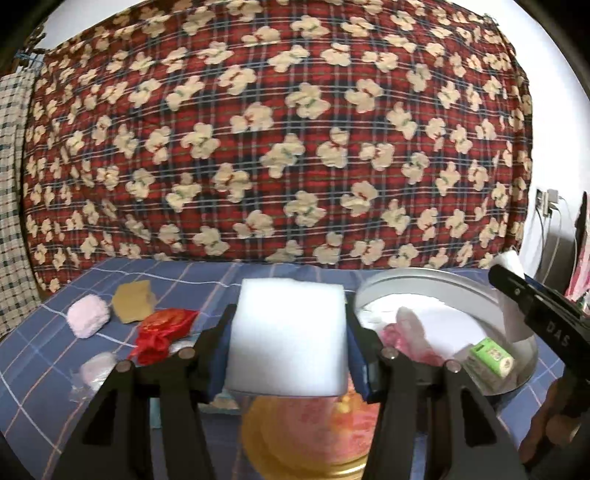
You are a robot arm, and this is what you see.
**depth of the surface at (475,319) relative to the surface at (316,339), how much more
Give it in cm.**
17.9 cm.

**Between the surface at (229,85) and the surface at (223,324), which is at greater depth?**
The surface at (229,85).

**The surface at (350,307) — depth in cm?**
11.0 cm.

**Tell me the distance from the viewpoint to the surface at (384,234). Give it in cm.**
46.2 cm.

**Tell me the distance between the camera and the surface at (310,298). Give it in cm.**
10.7 cm.

